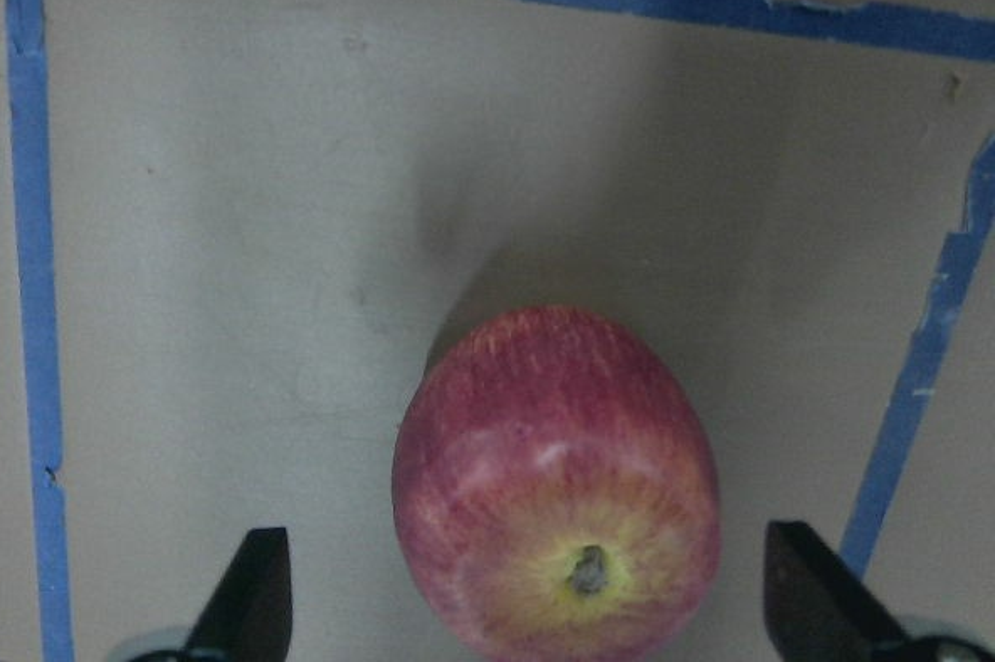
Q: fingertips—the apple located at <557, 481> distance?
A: 1.7 centimetres.
